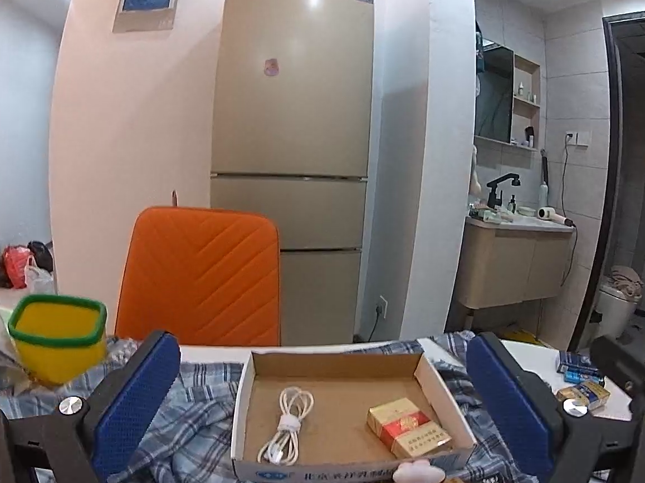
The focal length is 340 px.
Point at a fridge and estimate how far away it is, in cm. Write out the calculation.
Pixel: (292, 97)
Endpoints: (212, 145), (367, 153)
Span in the image = sqrt((367 - 212)^2 + (153 - 145)^2) = 155 px
True span ≈ 50.8 cm
Distance from the camera = focal length * true span / span in the image = 340 * 50.8 / 155 = 111.4 cm
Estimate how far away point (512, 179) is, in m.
1.675
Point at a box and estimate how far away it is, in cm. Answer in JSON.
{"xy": [338, 448], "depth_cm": 31.6}
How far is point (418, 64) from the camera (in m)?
1.259
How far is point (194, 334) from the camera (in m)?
0.685
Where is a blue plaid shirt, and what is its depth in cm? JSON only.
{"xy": [177, 481], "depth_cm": 23.4}
